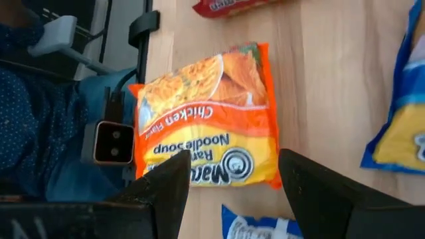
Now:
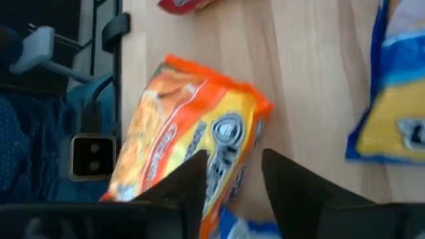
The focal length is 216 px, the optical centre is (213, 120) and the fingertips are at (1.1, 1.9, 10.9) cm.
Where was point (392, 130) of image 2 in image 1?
[408, 143]
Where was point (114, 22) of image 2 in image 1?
[143, 19]
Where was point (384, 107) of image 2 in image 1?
[402, 123]
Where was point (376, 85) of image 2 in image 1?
[396, 102]
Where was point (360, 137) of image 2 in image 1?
[378, 147]
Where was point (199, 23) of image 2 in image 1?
[228, 29]
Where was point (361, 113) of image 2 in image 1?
[380, 127]
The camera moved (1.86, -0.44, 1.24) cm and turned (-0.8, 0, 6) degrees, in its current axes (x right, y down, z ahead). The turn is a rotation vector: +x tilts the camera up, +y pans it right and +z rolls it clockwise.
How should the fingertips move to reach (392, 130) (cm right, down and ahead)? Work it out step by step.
In image 1: (408, 143)
Lens distortion: small
Without the rotation = (408, 143) rotated by (0.8, 0, -6) degrees = (409, 119)
Shift in x = 409 - 392 = 17 px
Pixels from centre = 409 - 213 = 196 px
Depth = (focal length × move right - pixels from centre × move ahead) / shift = (216 × 1.86 - 196 × 1.24) / 17 = (401.76 - 243.04) / 17 = 158.72 / 17 = 9.3 cm
Right of the camera ≈ 7.9 cm
Down from the camera ≈ 0.4 cm
Offset = (right, down, depth) - fingertips = (7.9, 0.4, 9.3) - (1.1, 1.9, 10.9) = (6.8, -1.5, -1.6) cm
Is that point where the fingertips would close? no
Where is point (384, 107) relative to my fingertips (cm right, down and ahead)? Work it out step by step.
In image 1: (402, 123)
Lens distortion: small, but the parallax is too slight for a reliable depth
Depth ≈ 9.1 cm
Right of the camera = (x - centre x) × depth / focal length = (384 - 213) × 9.1 / 216 = 7.2 cm
Down from the camera = (y - centre y) × depth / focal length = (107 - 120) × 9.1 / 216 = -0.5 cm
Offset = (right, down, depth) - fingertips = (7.2, -0.5, 9.1) - (1.1, 1.9, 10.9) = (6.1, -2.4, -1.8) cm
Is that point where the fingertips would close? no
